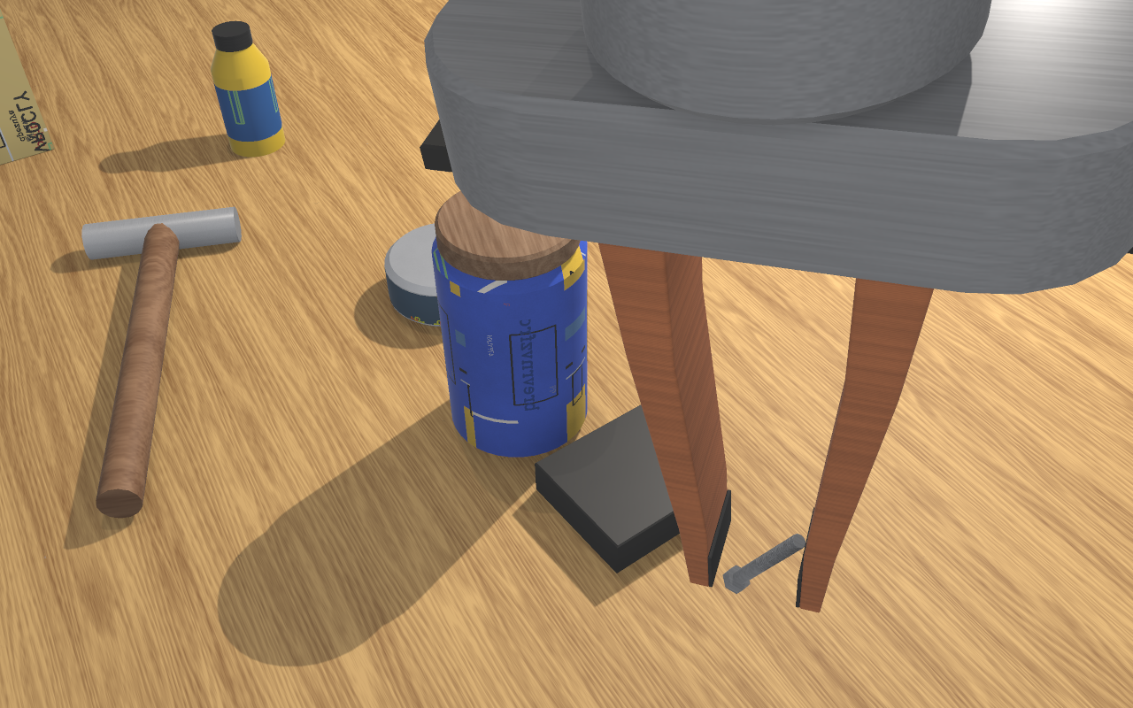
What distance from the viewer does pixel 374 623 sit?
548 mm

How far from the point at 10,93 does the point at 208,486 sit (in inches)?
18.08

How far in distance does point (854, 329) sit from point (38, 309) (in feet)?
2.328

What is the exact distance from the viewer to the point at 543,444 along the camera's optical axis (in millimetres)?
623

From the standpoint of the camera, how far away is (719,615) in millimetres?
548

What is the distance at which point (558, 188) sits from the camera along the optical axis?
16.3 centimetres

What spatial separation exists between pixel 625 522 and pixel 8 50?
0.657 metres

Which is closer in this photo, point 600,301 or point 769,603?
point 769,603

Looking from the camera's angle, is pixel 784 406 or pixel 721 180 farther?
pixel 784 406

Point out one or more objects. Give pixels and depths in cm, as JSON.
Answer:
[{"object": "jar", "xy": [511, 331], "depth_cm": 56.0}, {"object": "hammer", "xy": [145, 336], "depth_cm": 68.5}]

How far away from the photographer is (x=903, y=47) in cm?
13.3

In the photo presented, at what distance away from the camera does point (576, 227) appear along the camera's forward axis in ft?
0.552

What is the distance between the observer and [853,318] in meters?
0.182

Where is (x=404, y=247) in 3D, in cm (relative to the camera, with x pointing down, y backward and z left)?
(-7.5, -73.8, 11.5)

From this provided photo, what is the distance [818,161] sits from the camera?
0.144 metres

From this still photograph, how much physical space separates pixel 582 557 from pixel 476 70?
0.446m

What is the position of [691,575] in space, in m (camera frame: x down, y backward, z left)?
(0.057, -0.268, -0.032)

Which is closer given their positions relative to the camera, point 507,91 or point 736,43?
point 736,43
